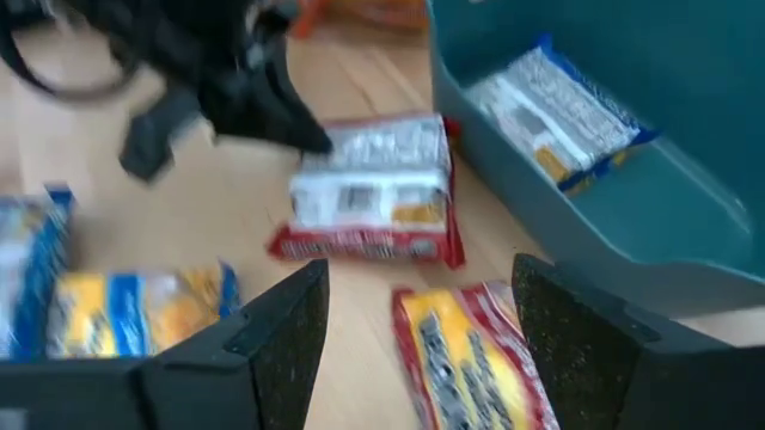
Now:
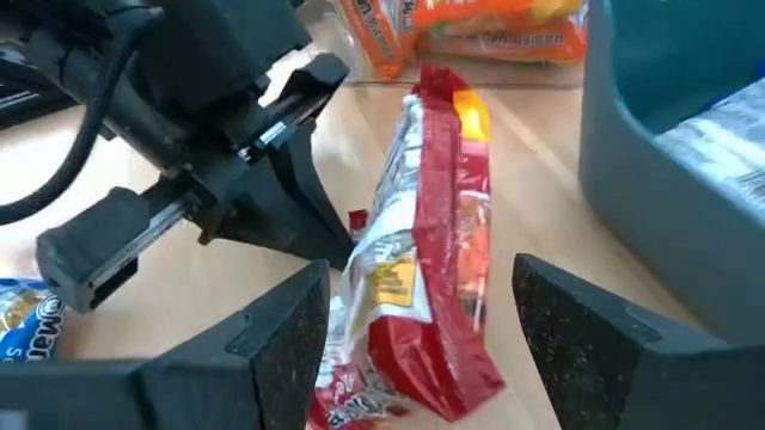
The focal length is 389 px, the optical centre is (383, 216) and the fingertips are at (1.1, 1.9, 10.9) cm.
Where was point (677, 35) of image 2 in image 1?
[485, 20]
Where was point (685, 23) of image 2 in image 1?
[489, 13]
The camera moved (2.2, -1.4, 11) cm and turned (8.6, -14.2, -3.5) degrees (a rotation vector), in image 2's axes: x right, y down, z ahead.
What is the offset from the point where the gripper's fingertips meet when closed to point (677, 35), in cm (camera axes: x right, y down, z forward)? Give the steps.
Match in image 1: (485, 20)
Lens distortion: small
Corrected for the turn = (485, 20) rotated by (-8.6, 14.2, 3.5) degrees = (598, 82)
Parallax in x = 598 - 677 = -79 px
Pixels from centre = 598 - 383 = 215 px
Depth = (focal length * move right - pixels from centre * move ahead) / parallax = (389 * 2.2 - 215 * 11) / (-79) = (855.8 - 2365) / (-79) = -1509.2 / (-79) = 19.1 cm
Right of the camera ≈ 14.7 cm
Down from the camera ≈ -9.0 cm
Offset = (right, down, depth) - fingertips = (14.7, -9.0, 19.1) - (1.1, 1.9, 10.9) = (13.6, -10.9, 8.2) cm
If I closed now, would that point be between the fingertips? no
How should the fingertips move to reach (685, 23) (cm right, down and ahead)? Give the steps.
Match in image 1: (489, 13)
Lens distortion: small
Corrected for the turn = (489, 13) rotated by (-8.6, 14.2, 3.5) degrees = (603, 75)
Parallax in x = 603 - 685 = -82 px
Pixels from centre = 603 - 383 = 220 px
Depth = (focal length * move right - pixels from centre * move ahead) / parallax = (389 * 2.2 - 220 * 11) / (-82) = (855.8 - 2420) / (-82) = -1564.2 / (-82) = 19.1 cm
Right of the camera ≈ 15.1 cm
Down from the camera ≈ -9.7 cm
Offset = (right, down, depth) - fingertips = (15.1, -9.7, 19.1) - (1.1, 1.9, 10.9) = (14.0, -11.6, 8.2) cm
If I closed now, would that point be between the fingertips? no
